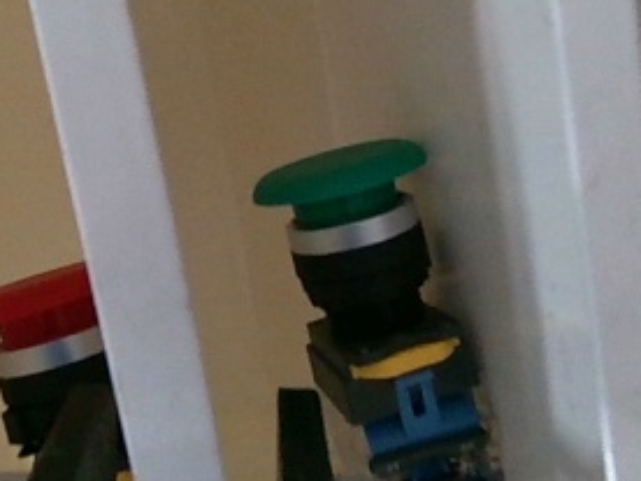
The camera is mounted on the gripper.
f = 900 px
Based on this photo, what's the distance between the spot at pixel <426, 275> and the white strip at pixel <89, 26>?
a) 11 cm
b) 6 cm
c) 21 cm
a
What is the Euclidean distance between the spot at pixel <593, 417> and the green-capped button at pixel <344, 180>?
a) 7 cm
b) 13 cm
a
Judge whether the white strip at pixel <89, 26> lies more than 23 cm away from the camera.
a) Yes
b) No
b
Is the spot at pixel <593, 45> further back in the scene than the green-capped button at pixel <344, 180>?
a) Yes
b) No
b
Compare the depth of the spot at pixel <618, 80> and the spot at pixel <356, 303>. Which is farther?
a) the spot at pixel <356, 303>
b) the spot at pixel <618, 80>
a
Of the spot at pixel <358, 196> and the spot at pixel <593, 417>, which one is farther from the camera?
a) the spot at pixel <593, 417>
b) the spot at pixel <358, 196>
b
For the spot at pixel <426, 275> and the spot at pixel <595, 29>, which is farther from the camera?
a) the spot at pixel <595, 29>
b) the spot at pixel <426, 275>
b
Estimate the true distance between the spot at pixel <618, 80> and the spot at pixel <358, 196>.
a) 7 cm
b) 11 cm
a
